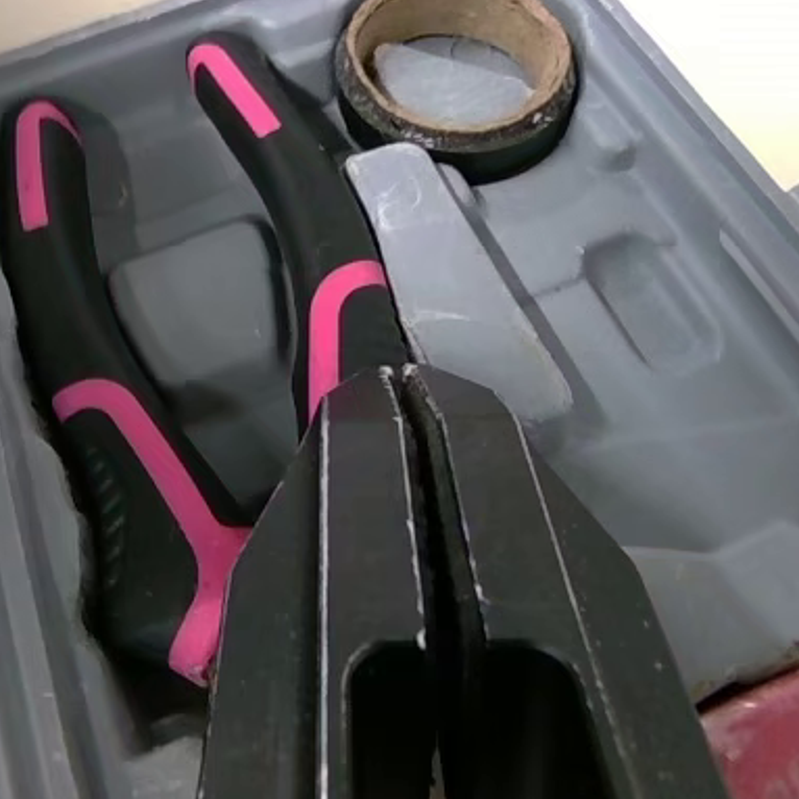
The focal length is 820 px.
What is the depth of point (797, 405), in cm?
11.5
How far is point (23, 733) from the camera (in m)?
0.089
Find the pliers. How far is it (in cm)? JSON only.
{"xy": [167, 528], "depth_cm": 10.5}
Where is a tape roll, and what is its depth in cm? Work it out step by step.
Pixel: (447, 3)
Edge pixels: (344, 33), (570, 107)
Apparent span = √((570 − 344)² + (107 − 33)²) = 238 px
Actual span ≈ 4.0 cm
Depth = focal length × actual span / apparent span = 820 × 4.0 / 238 = 13.8 cm
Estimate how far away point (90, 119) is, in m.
0.148
